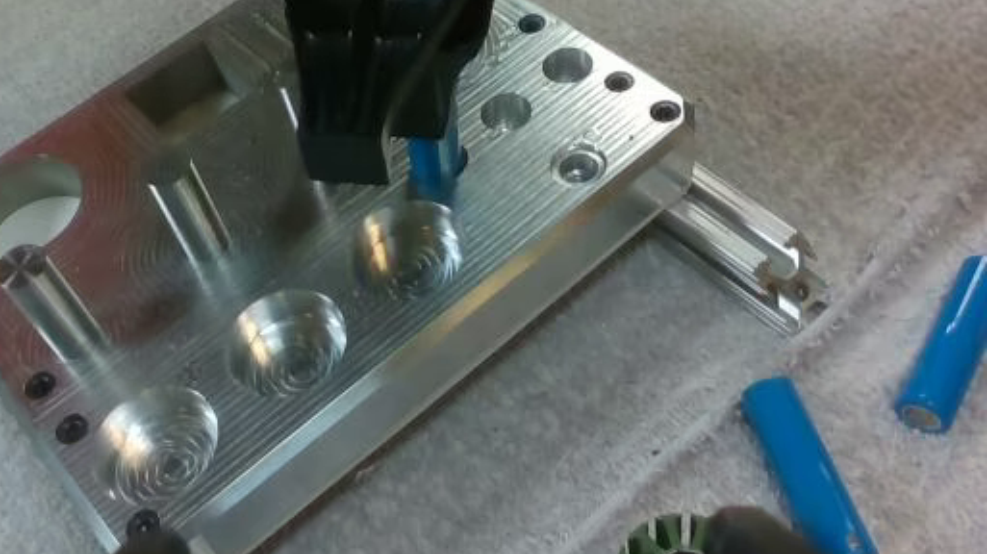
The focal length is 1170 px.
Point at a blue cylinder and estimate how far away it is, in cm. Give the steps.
Location: (822, 512)
Edges: (783, 490), (834, 464)
Size in the image = √((834 - 783)² + (490 - 464)²) = 57 px
True size ≈ 1.8 cm
Depth = focal length · true size / size in the image = 1170 · 1.8 / 57 = 36.9 cm
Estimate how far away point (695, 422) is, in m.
0.402
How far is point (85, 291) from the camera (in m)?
0.410
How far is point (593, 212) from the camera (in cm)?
40.0
